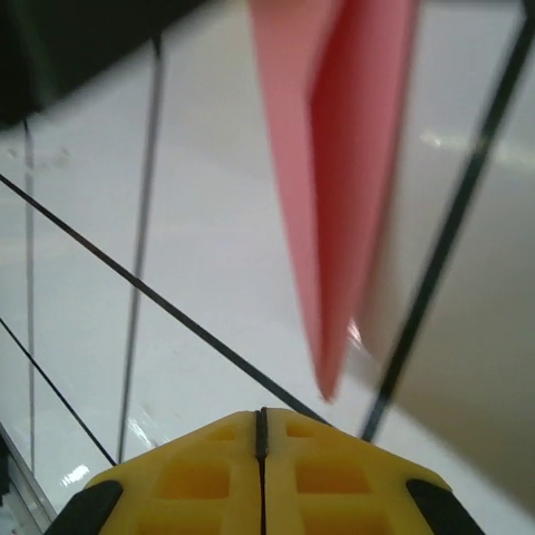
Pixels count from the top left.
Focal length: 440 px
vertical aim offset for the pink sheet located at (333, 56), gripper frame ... up 7.2 cm
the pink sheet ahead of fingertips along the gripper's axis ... 3.4 cm
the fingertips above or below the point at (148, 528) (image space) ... above
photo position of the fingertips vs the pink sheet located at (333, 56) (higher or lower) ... lower
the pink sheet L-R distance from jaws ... right 1.5 cm
